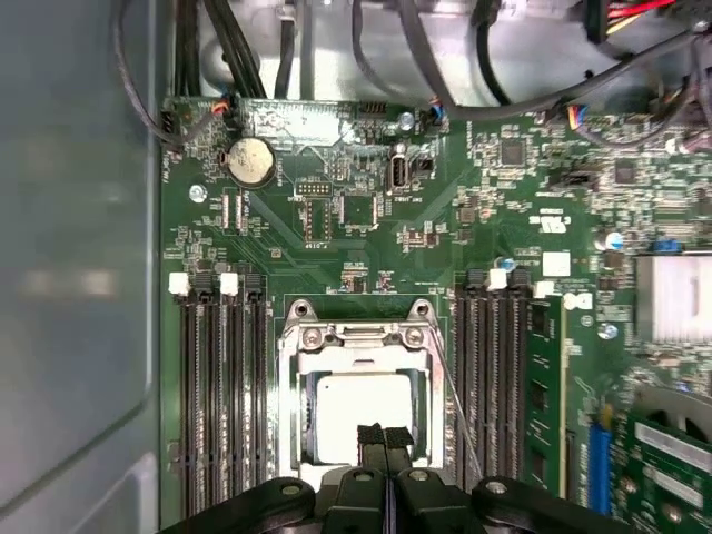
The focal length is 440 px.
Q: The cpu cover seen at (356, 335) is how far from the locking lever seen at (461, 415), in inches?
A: About 2.5 inches, straight-line.
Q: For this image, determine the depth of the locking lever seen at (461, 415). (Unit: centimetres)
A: Looks like 20.4 centimetres.
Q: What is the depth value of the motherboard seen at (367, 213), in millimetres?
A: I'd say 204 millimetres.
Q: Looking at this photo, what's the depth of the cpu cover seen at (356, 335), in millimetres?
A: I'd estimate 197 millimetres.
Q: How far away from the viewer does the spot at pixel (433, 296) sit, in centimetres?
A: Depth: 20.6 centimetres.
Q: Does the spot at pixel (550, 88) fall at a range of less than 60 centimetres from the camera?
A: Yes
